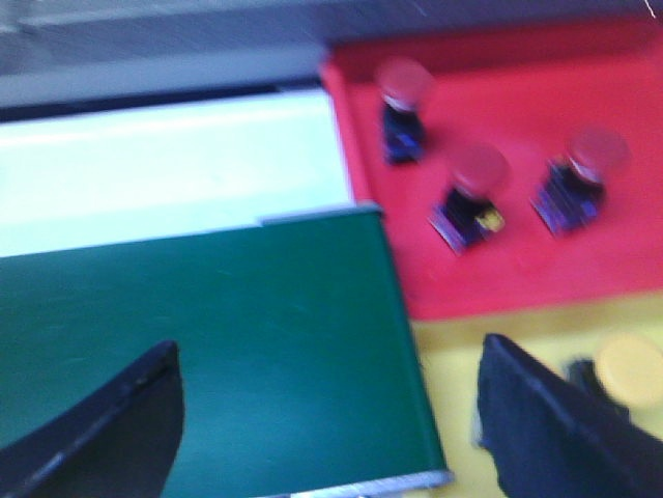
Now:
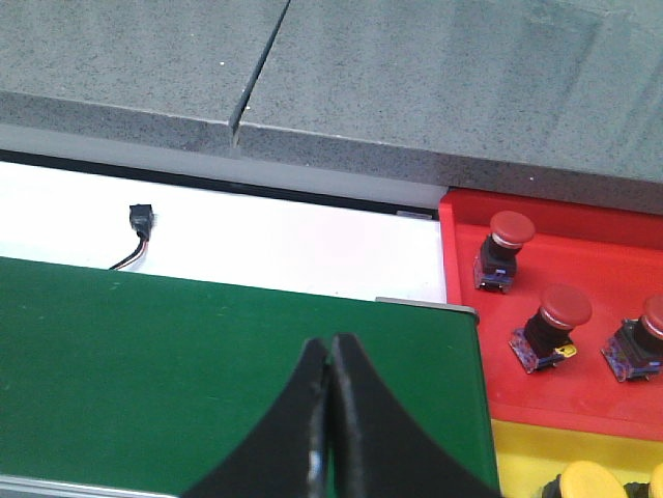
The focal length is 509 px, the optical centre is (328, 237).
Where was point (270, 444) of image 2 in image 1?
on the gripper
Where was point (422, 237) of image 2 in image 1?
[313, 113]
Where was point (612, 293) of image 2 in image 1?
[536, 129]
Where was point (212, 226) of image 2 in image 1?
[48, 167]
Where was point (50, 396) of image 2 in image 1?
out of view
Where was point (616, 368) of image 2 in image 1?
[550, 221]
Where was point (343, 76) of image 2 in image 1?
out of view
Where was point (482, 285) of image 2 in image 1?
[389, 159]
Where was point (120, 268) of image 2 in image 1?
out of view
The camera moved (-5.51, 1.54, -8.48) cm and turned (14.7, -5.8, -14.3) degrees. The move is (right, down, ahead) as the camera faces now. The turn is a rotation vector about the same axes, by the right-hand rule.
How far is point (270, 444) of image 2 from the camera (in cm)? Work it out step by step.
Match in image 1: it moves with the camera, so can't triangulate
Estimated depth ≈ 7.2 cm
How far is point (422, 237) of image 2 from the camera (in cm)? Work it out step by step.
Match in image 1: (313, 113)
Lens distortion: small
With the camera's turn undone = (313, 113) rotated by (-14.7, 5.8, 14.3) degrees = (378, 251)
Disparity in x = 378 - 422 = -44 px
Pixels from centre = 378 - 328 = 50 px
Depth = (focal length * move right - pixels from centre * move ahead) / disparity = (509 * (-5.51) - 50 * (-8.48)) / (-44) = (-2804.59 - (-424)) / (-44) = -2380.59 / (-44) = 54.1 cm
